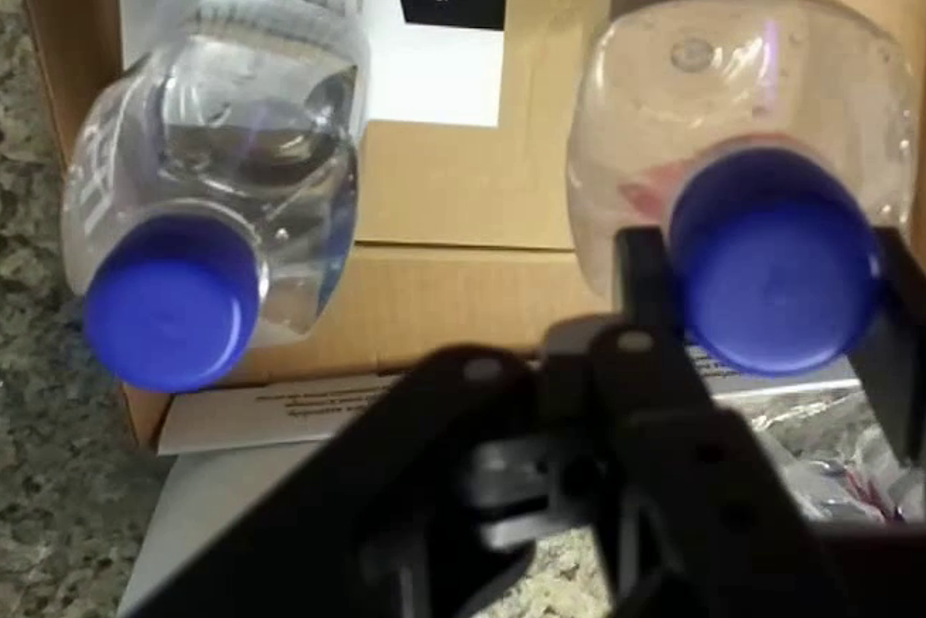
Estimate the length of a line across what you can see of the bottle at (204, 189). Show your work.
Real size: about 6.1 cm
Opposite edges: (69, 177), (356, 204)
Size in the image = sqrt((356 - 69)^2 + (204 - 177)^2) = 288 px
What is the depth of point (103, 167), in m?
0.228
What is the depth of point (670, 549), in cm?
8.7
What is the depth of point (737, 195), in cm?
15.7
